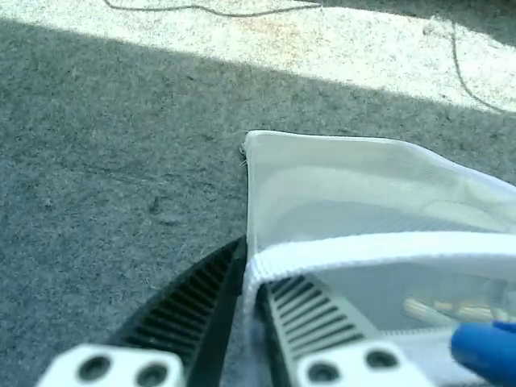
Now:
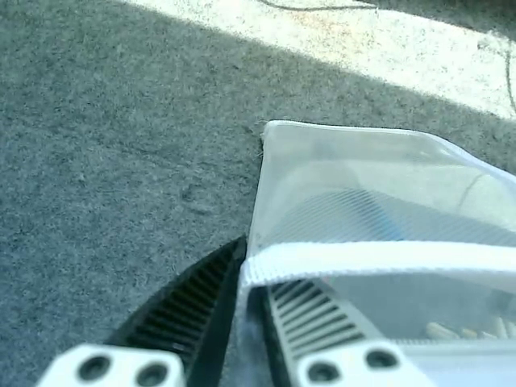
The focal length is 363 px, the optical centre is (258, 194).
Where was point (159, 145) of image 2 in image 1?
[121, 162]
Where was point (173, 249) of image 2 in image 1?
[146, 263]
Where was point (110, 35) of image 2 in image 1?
[64, 59]
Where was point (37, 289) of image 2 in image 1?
[14, 318]
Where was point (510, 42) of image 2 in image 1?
[454, 24]
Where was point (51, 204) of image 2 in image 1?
[20, 232]
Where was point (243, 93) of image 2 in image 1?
[200, 102]
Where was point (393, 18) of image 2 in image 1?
[339, 14]
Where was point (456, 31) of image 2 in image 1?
[401, 19]
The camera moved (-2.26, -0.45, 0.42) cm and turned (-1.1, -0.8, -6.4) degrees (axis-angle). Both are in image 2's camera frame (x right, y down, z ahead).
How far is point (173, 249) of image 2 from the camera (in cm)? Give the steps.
Same point in image 1: (146, 263)
Lens distortion: small
With the camera's turn undone = (146, 263) rotated by (1.1, 0.8, 6.4) degrees = (145, 243)
Parallax in x = 145 − 173 = -28 px
Pixels from centre = 145 − 258 = -113 px
Depth = (focal length × move right − pixels from centre × move ahead) ÷ parallax = (363 × (-2.26) − (-113) × 0.42) ÷ (-28) = (-820.38 − (-47.46)) ÷ (-28) = -772.92 ÷ (-28) = 27.6 cm
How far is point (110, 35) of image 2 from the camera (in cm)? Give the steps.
Same point in image 1: (64, 59)
Lens distortion: small
With the camera's turn undone = (64, 59) rotated by (1.1, 0.8, 6.4) degrees = (86, 31)
Parallax in x = 86 − 110 = -24 px
Pixels from centre = 86 − 258 = -172 px
Depth = (focal length × move right − pixels from centre × move ahead) ÷ parallax = (363 × (-2.26) − (-172) × 0.42) ÷ (-24) = (-820.38 − (-72.24)) ÷ (-24) = -748.14 ÷ (-24) = 31.2 cm
